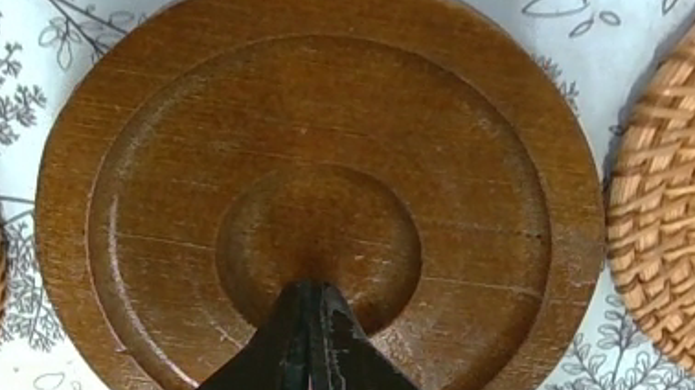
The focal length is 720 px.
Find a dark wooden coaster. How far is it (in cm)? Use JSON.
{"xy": [319, 127], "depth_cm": 13.0}
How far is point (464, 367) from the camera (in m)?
0.15
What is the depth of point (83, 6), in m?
0.13
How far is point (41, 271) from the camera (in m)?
0.14
